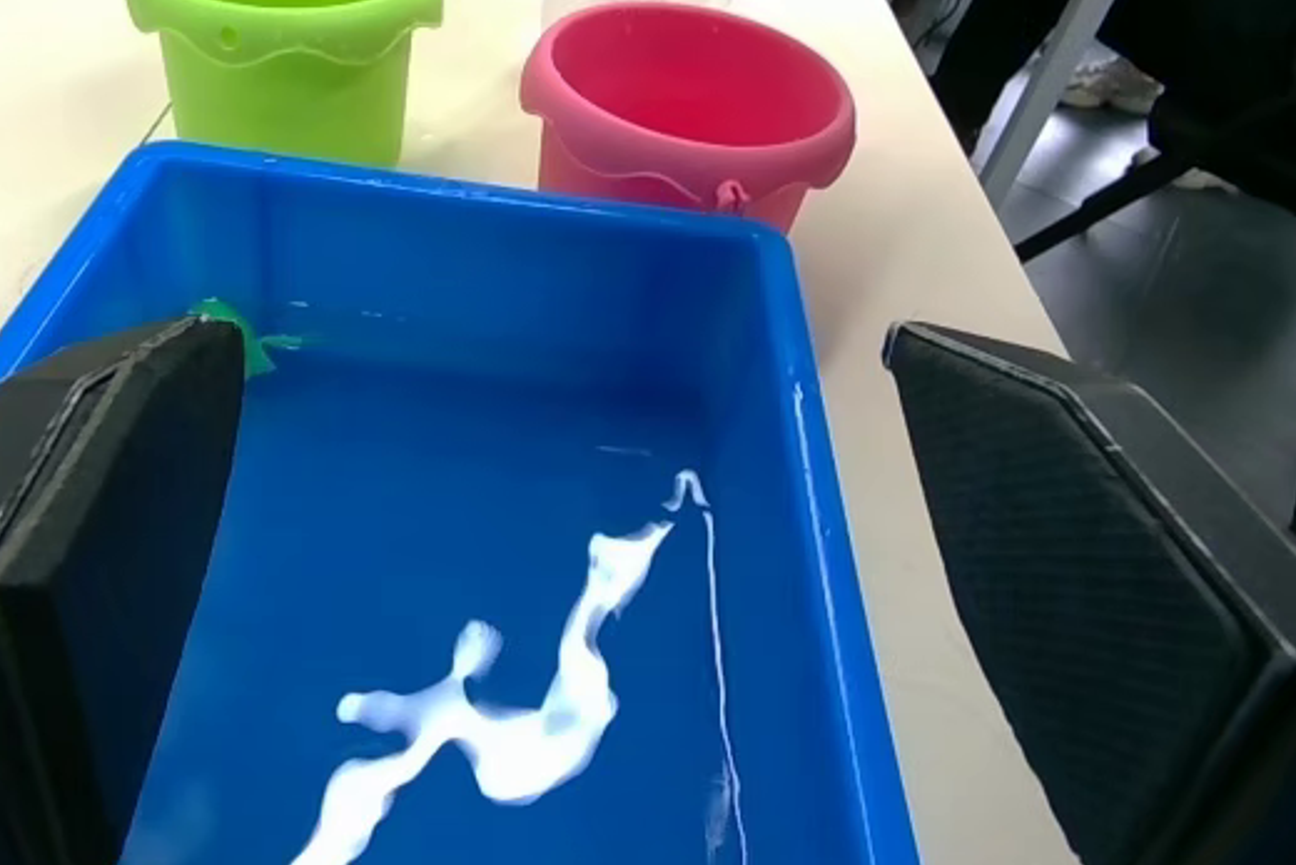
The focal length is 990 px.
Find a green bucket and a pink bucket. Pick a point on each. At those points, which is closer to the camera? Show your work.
Green bucket: at (282, 28), depth ≈ 31.0 cm
Pink bucket: at (686, 108), depth ≈ 39.1 cm
Comparison: 31.0 < 39.1
Closer to the camera: green bucket
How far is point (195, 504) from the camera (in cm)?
8.3
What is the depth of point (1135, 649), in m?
0.063
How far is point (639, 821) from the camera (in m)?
0.212
